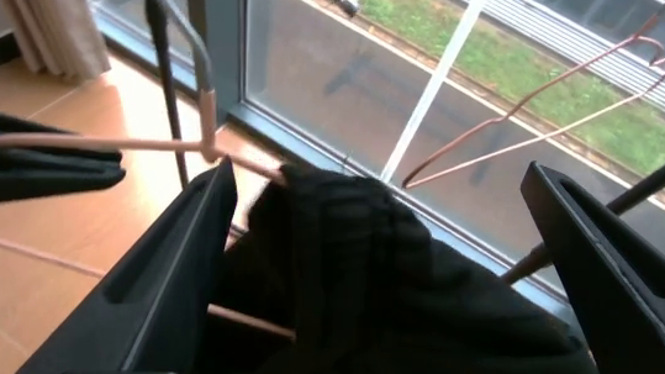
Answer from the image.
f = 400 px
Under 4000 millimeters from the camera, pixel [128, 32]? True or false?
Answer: True
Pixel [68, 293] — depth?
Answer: 1109 millimeters
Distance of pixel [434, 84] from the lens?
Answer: 1180 millimeters
